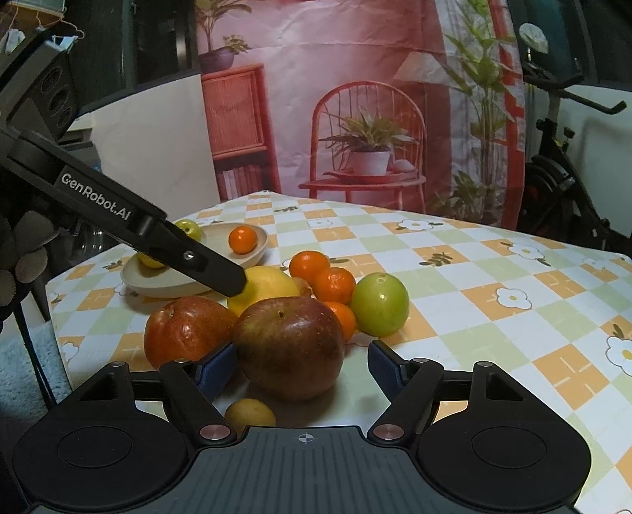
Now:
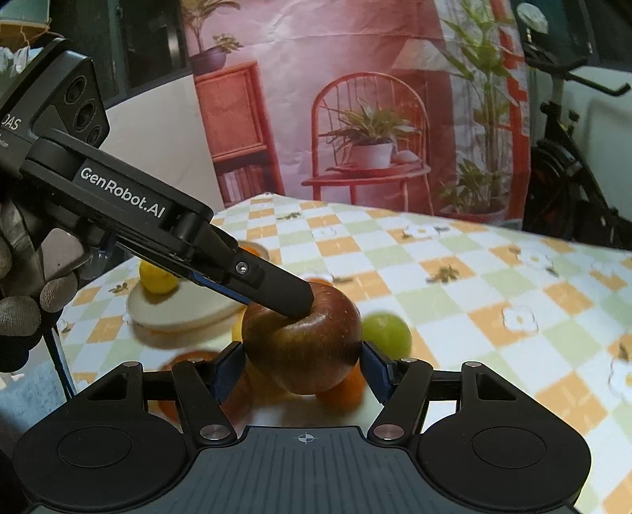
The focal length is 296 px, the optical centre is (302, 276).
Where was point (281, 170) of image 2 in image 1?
[279, 171]
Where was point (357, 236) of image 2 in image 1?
[352, 227]
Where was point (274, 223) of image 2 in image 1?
[271, 214]
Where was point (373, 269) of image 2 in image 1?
[367, 253]
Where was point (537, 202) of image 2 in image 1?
[530, 217]
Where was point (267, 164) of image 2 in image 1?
[266, 165]
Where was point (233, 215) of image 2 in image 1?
[231, 207]
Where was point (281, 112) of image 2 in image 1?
[284, 115]
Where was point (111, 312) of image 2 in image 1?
[104, 285]
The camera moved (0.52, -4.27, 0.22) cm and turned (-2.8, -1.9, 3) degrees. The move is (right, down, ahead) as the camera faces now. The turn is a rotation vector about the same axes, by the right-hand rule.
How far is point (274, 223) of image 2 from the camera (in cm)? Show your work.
Match in image 1: (271, 214)
Lens distortion: small
Corrected for the turn = (271, 214) rotated by (2.8, 1.9, -3) degrees = (277, 200)
Parallax in y = 200 − 223 = -23 px
Pixels from centre = 200 − 276 = -76 px
Depth = (focal length × move down − pixels from centre × move ahead) ÷ parallax = (296 × (-4.27) − (-76) × 0.22) ÷ (-23) = (-1263.92 − (-16.72)) ÷ (-23) = -1247.2 ÷ (-23) = 54.2 cm
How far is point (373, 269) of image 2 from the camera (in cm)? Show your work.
Match in image 1: (367, 253)
Lens distortion: small
Corrected for the turn = (367, 253) rotated by (2.8, 1.9, -3) degrees = (376, 234)
Parallax in y = 234 − 269 = -35 px
Pixels from centre = 234 − 276 = -42 px
Depth = (focal length × move down − pixels from centre × move ahead) ÷ parallax = (296 × (-4.27) − (-42) × 0.22) ÷ (-35) = (-1263.92 − (-9.24)) ÷ (-35) = -1254.68 ÷ (-35) = 35.8 cm
